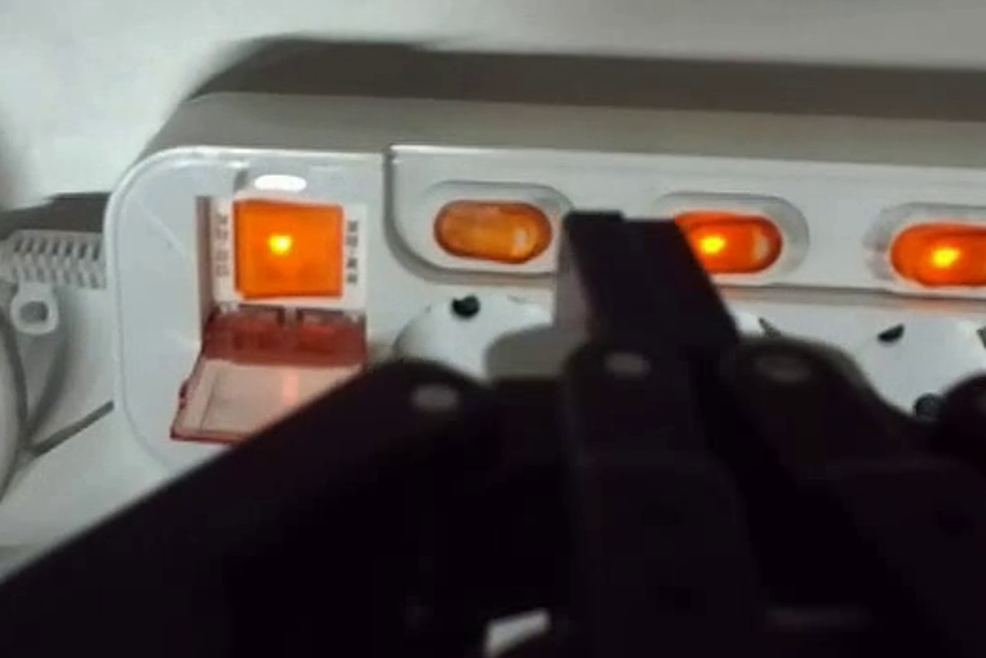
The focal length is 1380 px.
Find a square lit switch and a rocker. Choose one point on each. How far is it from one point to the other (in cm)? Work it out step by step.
Square lit switch: at (289, 246), depth ≈ 26.8 cm
Rocker: at (494, 229), depth ≈ 26.1 cm
Difference in the image plane ≈ 3.9 cm
Depth difference = 26.8 - 26.1 = 0.7 cm
Straight-line distance = √(difference in the image plane² + depth difference²) = √(3.9² + 0.7²) = 4.0 cm
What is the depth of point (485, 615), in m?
0.126
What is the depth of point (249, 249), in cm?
26.9
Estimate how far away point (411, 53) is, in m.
0.291
